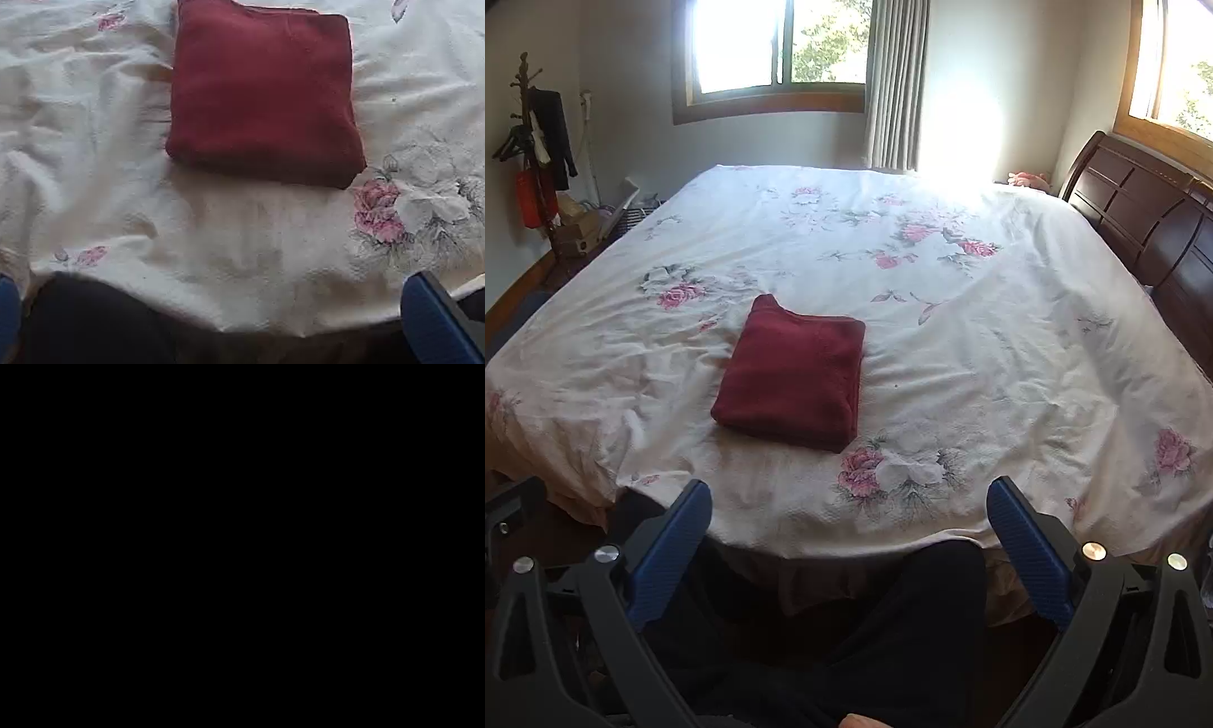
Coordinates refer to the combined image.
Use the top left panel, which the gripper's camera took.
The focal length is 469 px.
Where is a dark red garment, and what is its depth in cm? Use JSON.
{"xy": [266, 92], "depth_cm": 55.0}
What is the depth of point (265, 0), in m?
0.746
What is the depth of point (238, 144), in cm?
51.3
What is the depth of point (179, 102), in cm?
54.0
